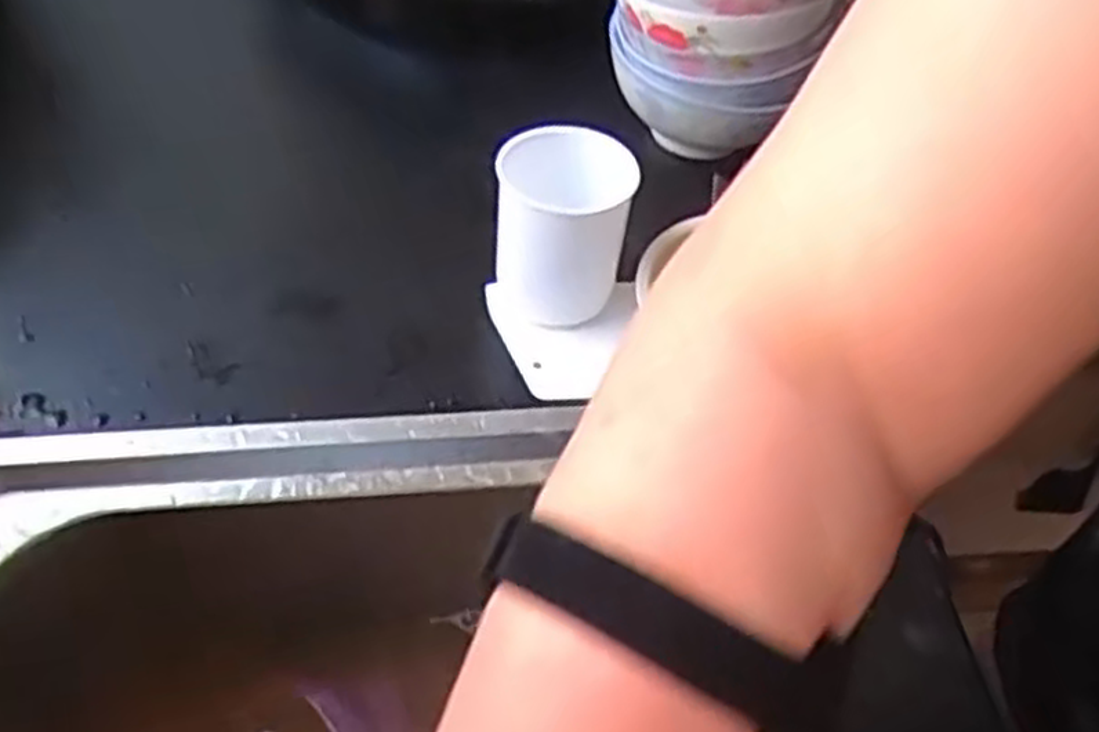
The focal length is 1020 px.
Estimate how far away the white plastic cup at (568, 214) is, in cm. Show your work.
Edge pixels: (568, 125), (568, 328)
Physical size ≈ 10.4 cm
Size in the image = 328 − 125 = 203 px
Distance from the camera = focal length × physical size / size in the image = 1020 × 10.4 / 203 = 52.3 cm
